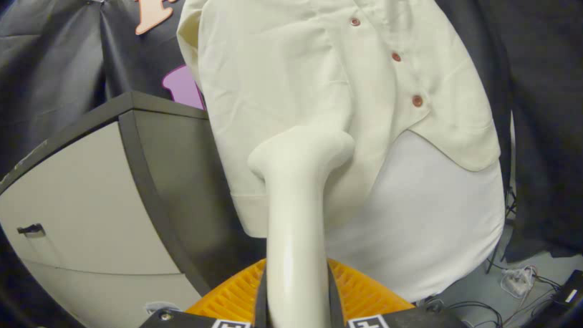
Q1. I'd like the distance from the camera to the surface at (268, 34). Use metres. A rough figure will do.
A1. approximately 0.27 metres

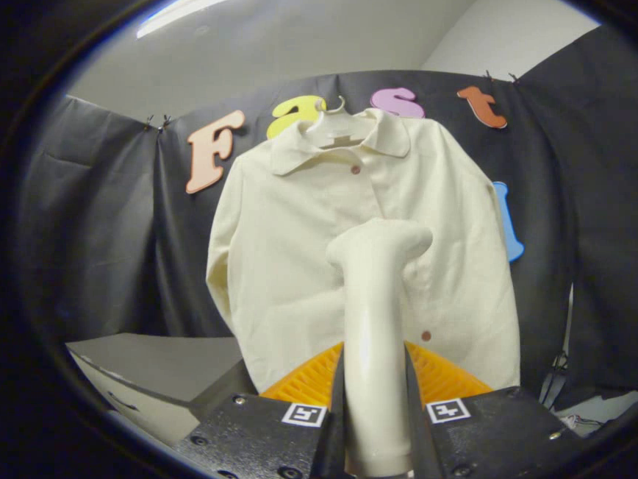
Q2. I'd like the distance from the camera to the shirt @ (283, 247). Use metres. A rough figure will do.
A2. approximately 0.32 metres

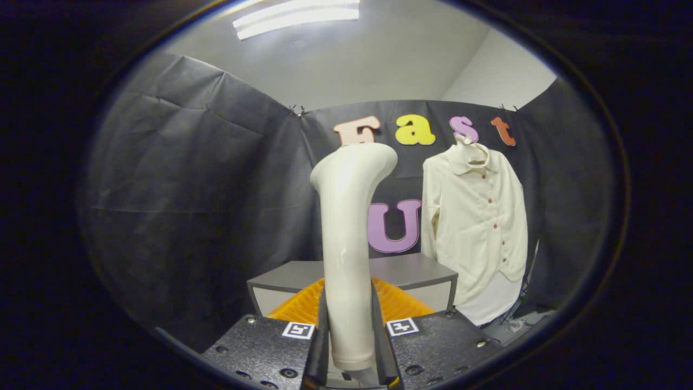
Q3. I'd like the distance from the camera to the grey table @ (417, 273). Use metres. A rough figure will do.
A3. approximately 0.38 metres

